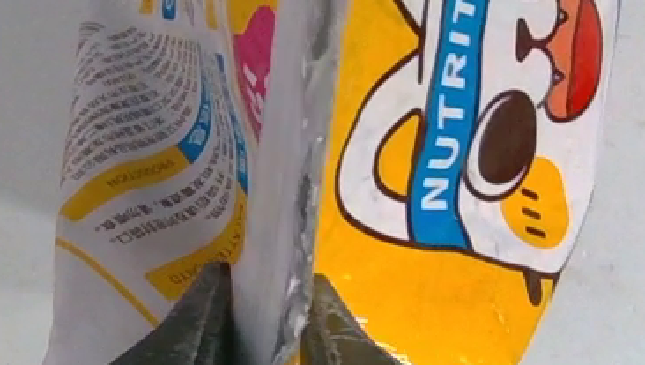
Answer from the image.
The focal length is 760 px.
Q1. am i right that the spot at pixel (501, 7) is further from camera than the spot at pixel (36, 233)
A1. Nope

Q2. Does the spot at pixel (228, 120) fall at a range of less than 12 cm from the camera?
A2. Nope

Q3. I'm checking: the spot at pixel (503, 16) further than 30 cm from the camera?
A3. Nope

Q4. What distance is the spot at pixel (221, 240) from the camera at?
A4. About 18.4 cm

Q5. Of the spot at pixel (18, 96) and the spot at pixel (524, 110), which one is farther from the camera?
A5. The spot at pixel (18, 96)

